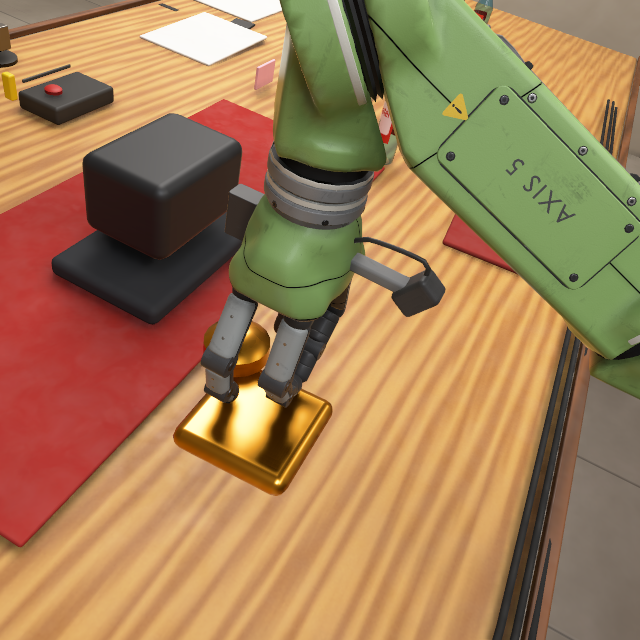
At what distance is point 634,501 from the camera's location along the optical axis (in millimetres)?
1815

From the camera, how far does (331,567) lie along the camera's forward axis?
0.688 metres

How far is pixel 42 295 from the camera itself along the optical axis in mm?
887

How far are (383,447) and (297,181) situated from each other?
589 mm

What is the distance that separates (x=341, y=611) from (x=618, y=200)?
1.824 ft

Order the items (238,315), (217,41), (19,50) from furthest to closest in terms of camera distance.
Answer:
(217,41)
(19,50)
(238,315)

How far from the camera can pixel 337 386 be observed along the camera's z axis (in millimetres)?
892

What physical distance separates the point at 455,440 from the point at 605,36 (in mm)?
3673

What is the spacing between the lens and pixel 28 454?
70.0cm

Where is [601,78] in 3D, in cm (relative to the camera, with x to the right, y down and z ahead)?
(112.6, -96.6, 234.3)

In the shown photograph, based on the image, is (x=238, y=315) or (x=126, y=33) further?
(x=126, y=33)

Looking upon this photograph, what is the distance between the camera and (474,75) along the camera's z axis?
25.3 centimetres

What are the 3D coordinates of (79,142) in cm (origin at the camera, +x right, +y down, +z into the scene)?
(-50.7, -37.4, 123.4)

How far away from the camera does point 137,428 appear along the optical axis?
2.524 feet

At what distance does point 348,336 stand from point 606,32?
11.748 feet

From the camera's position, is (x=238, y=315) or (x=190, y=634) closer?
(x=238, y=315)

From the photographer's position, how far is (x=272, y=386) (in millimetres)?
372

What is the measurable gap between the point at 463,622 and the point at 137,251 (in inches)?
27.91

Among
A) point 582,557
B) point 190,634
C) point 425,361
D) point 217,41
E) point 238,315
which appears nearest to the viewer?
point 238,315

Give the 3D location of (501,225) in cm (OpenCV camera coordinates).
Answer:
(8.4, -4.4, 27.2)

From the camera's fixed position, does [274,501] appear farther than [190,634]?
Yes

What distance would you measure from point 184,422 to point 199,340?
19.12 inches

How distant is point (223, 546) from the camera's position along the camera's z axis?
2.231ft
